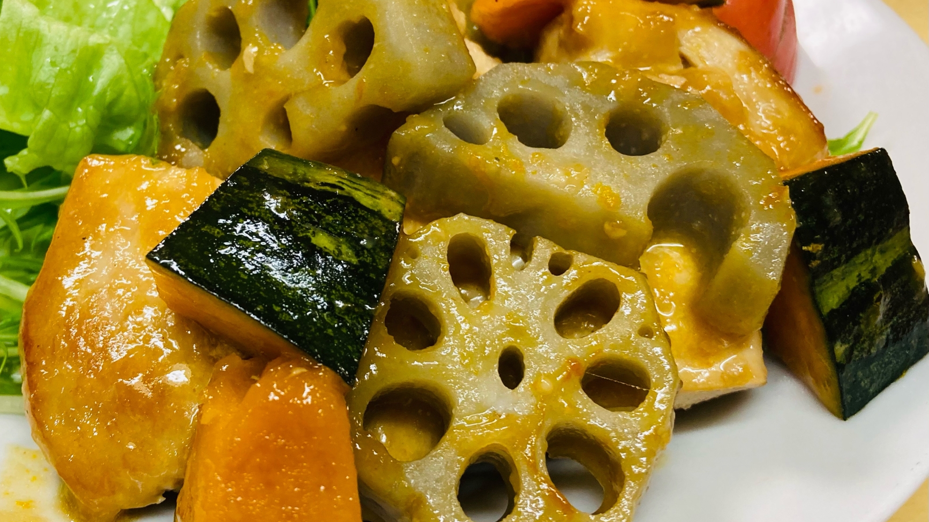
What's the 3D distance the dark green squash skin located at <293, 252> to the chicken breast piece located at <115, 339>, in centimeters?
Roughly 3.1 cm.
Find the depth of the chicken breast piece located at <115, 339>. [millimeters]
About 183 mm.
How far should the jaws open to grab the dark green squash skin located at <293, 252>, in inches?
My estimate is 1.1 in.
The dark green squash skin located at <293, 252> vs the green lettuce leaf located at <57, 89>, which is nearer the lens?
Pretty sure it's the dark green squash skin.
